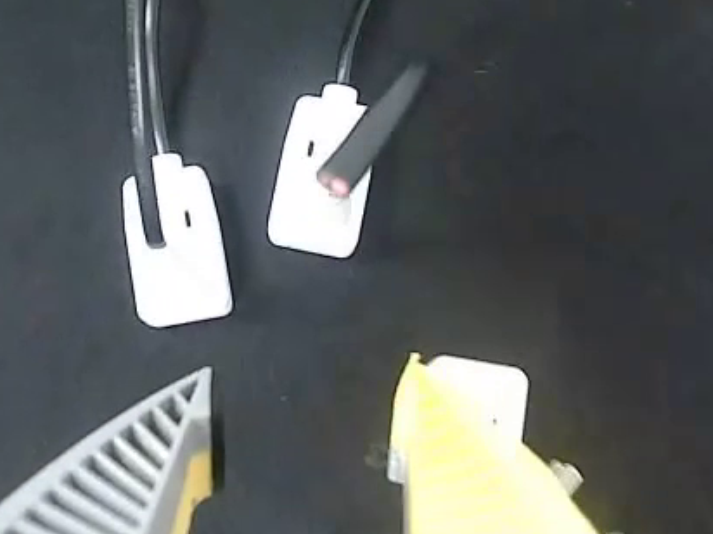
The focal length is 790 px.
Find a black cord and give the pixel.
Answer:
(135, 11)

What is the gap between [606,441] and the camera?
10.67 inches

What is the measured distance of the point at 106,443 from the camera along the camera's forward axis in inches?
4.08

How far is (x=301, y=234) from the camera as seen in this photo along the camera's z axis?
247 millimetres

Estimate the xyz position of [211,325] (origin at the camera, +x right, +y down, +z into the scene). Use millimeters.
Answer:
(-48, 20, 261)

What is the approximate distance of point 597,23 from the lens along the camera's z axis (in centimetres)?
28.2

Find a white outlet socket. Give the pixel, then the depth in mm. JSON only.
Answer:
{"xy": [180, 244], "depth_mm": 238}

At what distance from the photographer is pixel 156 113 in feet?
0.845

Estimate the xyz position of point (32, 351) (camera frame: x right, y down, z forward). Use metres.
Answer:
(-0.108, 0.029, 0.254)

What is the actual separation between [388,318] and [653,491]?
0.334 ft

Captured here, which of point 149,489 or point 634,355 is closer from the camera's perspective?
point 149,489

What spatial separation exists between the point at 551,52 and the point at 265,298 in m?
0.129

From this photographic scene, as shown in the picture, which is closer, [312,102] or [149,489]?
[149,489]

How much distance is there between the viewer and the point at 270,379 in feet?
0.856

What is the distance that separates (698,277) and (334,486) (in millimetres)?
139

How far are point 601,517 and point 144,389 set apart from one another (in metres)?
0.155

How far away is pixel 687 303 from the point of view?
0.277 m

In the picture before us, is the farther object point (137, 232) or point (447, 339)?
point (447, 339)

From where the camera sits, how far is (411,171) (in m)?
0.271
